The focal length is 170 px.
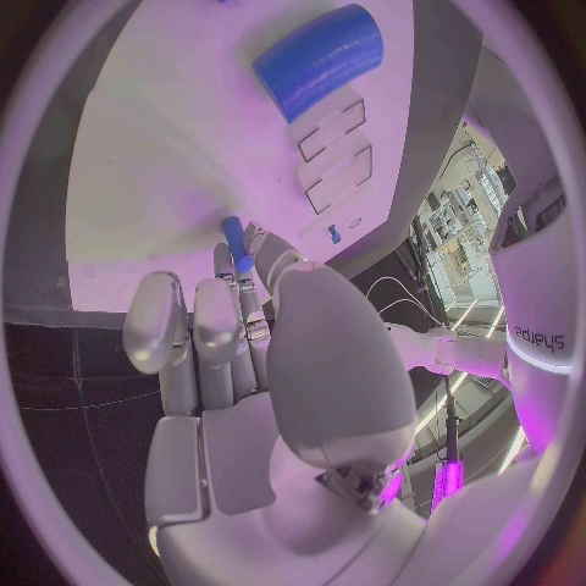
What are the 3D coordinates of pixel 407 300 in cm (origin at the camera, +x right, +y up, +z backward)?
(54.4, -3.1, -63.1)

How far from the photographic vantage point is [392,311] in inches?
25.23

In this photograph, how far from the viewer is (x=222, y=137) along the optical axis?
8.2cm

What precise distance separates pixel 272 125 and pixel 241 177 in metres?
0.041

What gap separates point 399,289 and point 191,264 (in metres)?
0.786

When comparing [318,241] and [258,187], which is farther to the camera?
[318,241]

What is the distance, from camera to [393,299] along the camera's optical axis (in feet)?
2.131

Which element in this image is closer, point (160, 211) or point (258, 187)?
point (160, 211)

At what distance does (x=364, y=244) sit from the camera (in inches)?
14.90

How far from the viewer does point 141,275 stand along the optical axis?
13.6cm

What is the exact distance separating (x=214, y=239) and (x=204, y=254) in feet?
0.070

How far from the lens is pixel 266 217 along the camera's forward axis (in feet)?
0.543

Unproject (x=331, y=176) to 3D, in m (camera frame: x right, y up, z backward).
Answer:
(0.038, 0.081, -0.126)

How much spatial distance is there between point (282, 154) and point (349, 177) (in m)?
0.065

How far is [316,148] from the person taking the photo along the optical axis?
104mm

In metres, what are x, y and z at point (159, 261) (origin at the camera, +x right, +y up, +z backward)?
(-0.133, 0.025, -0.140)

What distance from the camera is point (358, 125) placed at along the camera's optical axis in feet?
0.306

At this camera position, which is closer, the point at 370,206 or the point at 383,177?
the point at 383,177

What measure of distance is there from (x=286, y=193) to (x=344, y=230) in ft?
0.479

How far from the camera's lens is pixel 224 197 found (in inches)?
4.79

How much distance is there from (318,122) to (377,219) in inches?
9.93

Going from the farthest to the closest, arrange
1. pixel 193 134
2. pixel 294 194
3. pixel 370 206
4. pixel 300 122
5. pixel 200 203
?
pixel 370 206
pixel 294 194
pixel 200 203
pixel 300 122
pixel 193 134

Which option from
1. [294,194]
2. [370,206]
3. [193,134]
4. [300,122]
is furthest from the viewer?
[370,206]
